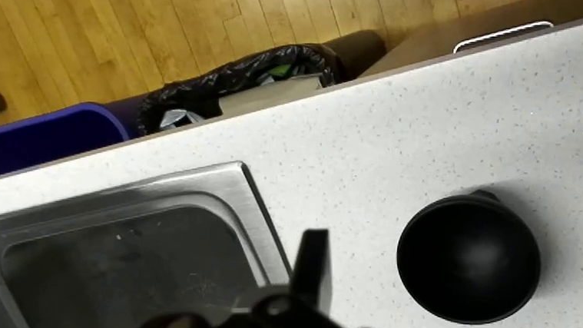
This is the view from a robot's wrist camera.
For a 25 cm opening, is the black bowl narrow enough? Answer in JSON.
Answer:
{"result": true}
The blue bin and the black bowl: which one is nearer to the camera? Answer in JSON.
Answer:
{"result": "black bowl"}
